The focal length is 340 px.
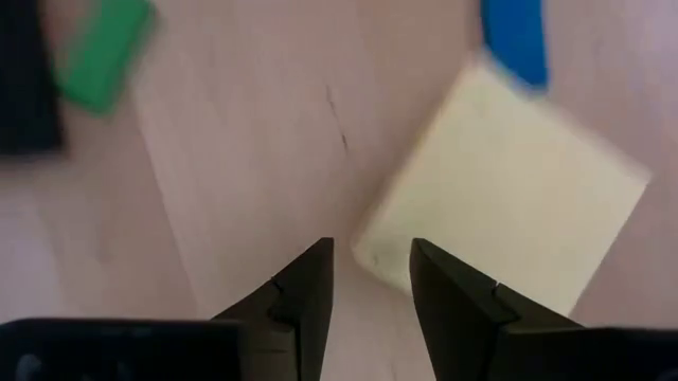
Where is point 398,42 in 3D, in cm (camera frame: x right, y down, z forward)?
(2.2, -5.8, 13.1)

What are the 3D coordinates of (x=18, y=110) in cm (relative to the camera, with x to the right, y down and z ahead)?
(-11.6, -3.0, 12.2)

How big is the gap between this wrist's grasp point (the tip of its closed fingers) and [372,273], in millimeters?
25

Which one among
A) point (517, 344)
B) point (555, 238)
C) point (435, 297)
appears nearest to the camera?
point (517, 344)

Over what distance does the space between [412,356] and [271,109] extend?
0.361ft

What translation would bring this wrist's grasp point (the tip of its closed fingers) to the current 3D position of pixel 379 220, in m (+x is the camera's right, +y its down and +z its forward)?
(0.003, -0.009, 0.015)

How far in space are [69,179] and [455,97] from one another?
0.499 ft

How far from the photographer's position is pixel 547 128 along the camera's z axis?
4.67 inches

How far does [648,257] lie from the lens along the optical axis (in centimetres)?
12.9

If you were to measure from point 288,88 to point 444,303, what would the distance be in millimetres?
96

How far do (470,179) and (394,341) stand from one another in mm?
68

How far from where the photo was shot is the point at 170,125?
0.134 metres

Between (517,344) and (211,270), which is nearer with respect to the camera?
(517,344)

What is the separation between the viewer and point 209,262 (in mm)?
134

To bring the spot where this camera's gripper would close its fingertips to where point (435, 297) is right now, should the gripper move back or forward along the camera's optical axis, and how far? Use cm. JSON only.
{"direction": "back", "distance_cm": 2.6}

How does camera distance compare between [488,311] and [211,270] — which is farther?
[211,270]

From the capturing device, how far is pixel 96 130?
135 millimetres

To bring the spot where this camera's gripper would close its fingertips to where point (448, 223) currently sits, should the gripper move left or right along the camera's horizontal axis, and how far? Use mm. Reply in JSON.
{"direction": "right", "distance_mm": 27}

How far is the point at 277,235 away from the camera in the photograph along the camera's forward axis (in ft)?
0.438

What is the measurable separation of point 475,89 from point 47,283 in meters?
0.182

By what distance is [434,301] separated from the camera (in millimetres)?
85

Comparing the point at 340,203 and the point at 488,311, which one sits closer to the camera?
the point at 488,311

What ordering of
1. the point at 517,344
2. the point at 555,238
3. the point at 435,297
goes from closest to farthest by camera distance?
the point at 517,344, the point at 435,297, the point at 555,238

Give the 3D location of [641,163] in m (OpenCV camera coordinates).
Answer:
(0.113, -0.012, 0.128)

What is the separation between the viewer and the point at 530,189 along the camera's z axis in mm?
117

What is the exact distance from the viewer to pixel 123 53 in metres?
0.129

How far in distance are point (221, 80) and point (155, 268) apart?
0.257ft
